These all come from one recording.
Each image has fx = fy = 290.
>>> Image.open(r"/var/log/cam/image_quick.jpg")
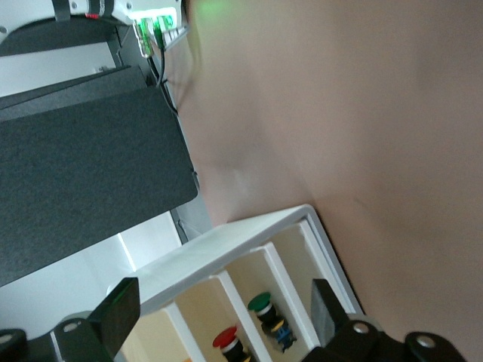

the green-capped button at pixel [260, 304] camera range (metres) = 0.42
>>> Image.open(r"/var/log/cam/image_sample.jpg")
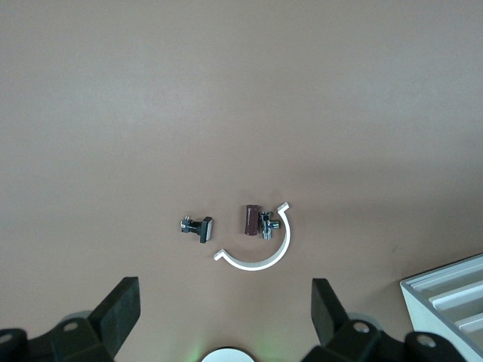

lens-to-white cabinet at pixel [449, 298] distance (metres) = 0.58
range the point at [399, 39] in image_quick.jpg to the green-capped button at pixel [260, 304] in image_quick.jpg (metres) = 0.36
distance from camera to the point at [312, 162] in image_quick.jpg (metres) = 0.38
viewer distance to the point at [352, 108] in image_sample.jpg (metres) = 0.60
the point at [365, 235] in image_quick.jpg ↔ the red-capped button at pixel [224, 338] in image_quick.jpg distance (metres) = 0.23
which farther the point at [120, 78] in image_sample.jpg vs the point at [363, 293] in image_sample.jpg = point at [363, 293] in image_sample.jpg
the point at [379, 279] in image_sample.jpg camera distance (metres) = 0.67
